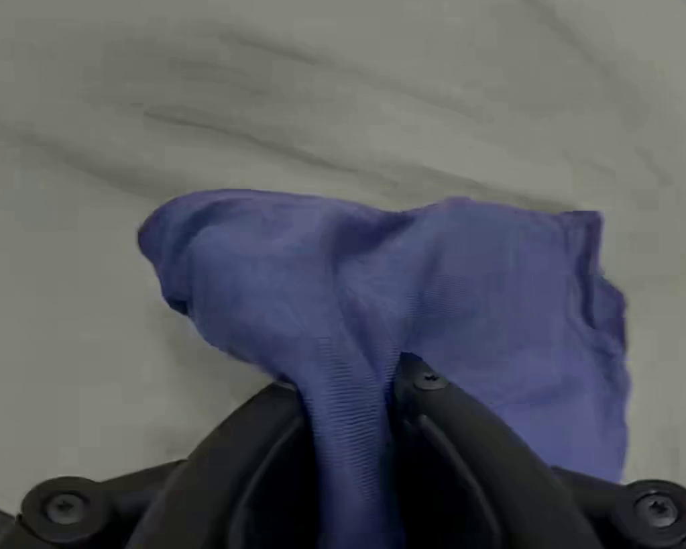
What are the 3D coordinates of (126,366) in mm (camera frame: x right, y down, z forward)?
(-113, 53, 181)

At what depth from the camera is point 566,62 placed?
0.988ft

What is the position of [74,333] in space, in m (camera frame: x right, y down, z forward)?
(-0.141, 0.039, 0.173)

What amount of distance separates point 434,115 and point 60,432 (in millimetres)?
308

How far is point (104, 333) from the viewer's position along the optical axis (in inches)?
7.04

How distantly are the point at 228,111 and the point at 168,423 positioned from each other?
7.07 inches

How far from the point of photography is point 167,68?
0.196 m

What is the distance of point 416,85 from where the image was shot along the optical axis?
0.244 meters

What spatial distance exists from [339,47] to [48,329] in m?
0.254

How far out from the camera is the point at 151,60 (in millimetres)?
193

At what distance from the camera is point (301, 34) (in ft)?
0.731

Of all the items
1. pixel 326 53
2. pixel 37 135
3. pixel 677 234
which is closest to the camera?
pixel 37 135

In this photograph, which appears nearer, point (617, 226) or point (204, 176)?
point (204, 176)

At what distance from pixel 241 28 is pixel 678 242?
0.497 meters

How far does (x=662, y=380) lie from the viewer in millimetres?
299

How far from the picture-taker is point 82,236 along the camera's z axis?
0.584 feet

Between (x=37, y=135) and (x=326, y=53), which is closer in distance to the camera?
(x=37, y=135)

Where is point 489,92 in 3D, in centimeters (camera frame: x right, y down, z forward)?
(11.7, -14.1, 26.4)

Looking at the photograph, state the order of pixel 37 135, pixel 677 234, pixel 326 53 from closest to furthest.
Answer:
pixel 37 135 < pixel 326 53 < pixel 677 234

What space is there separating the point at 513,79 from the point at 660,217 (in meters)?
0.239

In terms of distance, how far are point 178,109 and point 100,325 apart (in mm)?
130

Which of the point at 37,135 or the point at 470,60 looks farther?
the point at 470,60

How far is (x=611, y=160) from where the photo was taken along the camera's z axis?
304mm
